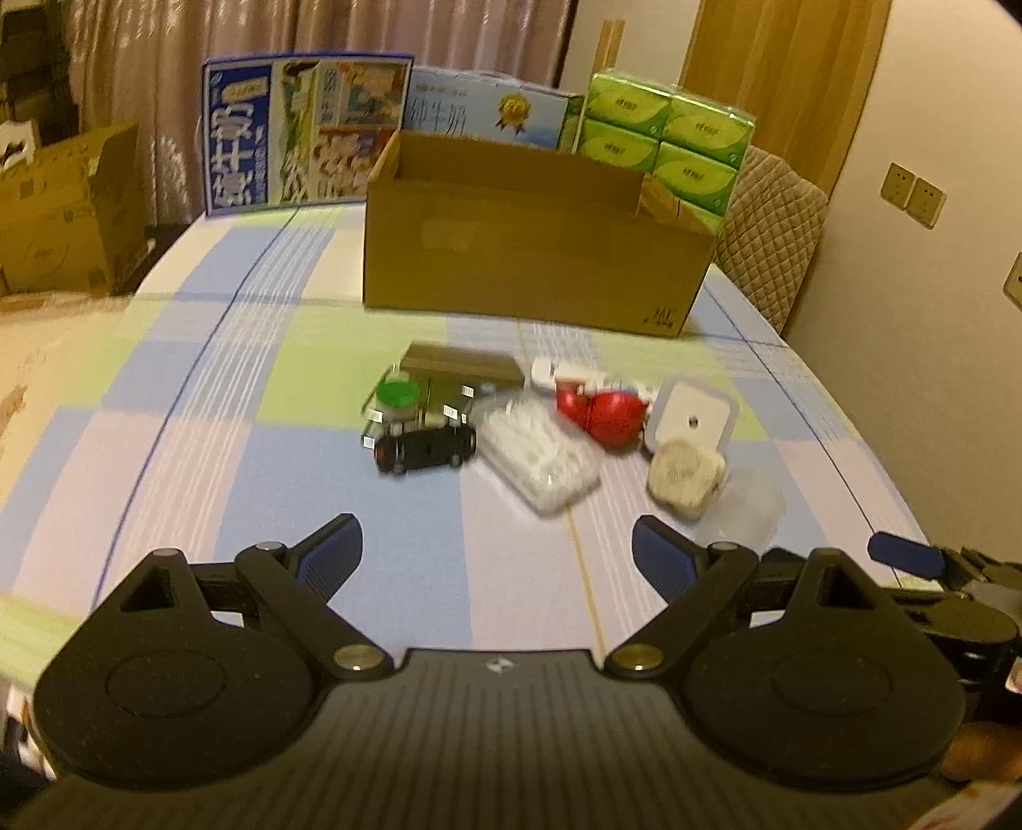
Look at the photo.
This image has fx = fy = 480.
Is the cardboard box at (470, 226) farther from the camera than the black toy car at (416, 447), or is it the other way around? the cardboard box
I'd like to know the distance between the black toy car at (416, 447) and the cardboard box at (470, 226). 20.3 cm
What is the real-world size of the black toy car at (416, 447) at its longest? 6.6 cm
